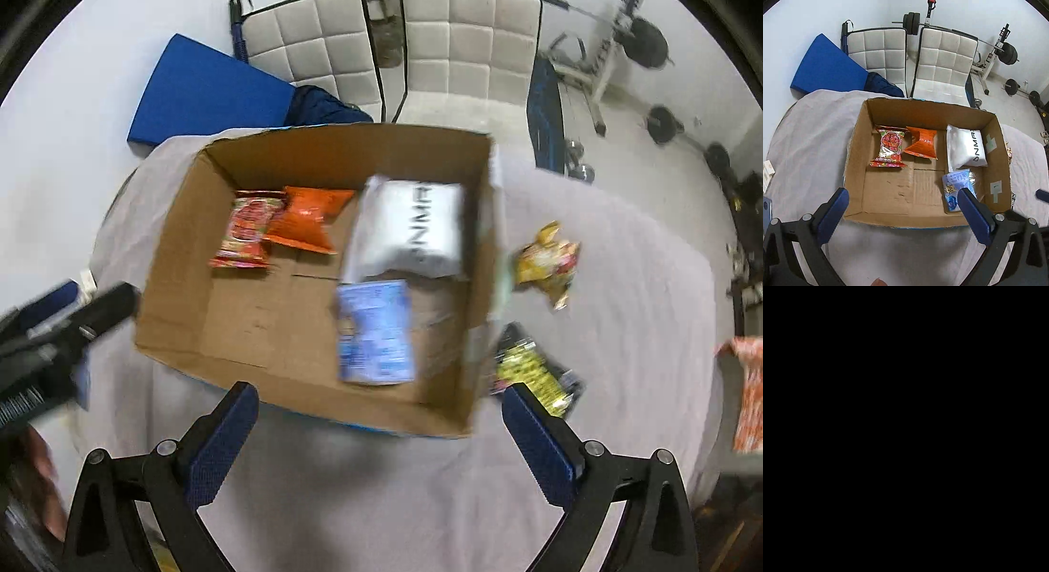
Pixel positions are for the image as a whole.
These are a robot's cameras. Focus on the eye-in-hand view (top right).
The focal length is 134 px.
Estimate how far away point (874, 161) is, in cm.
30.2
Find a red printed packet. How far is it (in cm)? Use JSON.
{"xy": [889, 146], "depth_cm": 31.3}
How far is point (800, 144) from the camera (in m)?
0.316
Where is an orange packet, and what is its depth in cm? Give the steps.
Pixel: (922, 143)
Opposite edges: (919, 156), (923, 129)
Size in the image = √((923 - 919)² + (156 - 129)²) = 27 px
Real size ≈ 6.7 cm
Distance from the camera = focal length · real size / size in the image = 134 · 6.7 / 27 = 33.3 cm
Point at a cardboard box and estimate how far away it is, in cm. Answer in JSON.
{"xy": [855, 158], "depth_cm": 25.5}
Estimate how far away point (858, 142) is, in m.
0.265
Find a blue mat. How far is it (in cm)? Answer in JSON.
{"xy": [827, 66], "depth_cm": 44.7}
